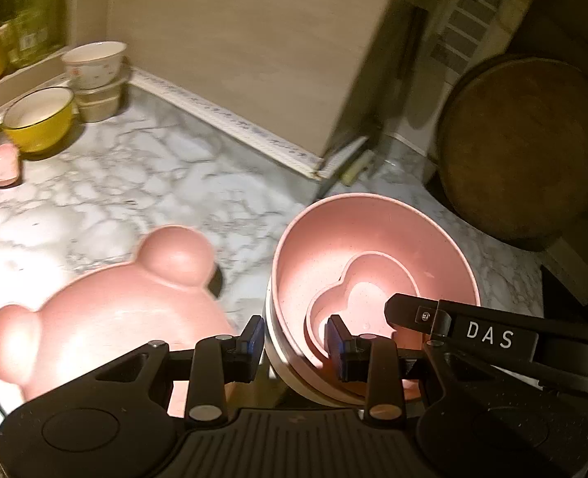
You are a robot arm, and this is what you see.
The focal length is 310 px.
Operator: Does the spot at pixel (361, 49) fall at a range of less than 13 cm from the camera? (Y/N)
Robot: N
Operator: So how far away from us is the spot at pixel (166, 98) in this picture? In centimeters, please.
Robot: It's about 43.0 cm away.
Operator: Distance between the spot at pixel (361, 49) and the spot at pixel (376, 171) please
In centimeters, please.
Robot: Somewhere around 29.6 cm.
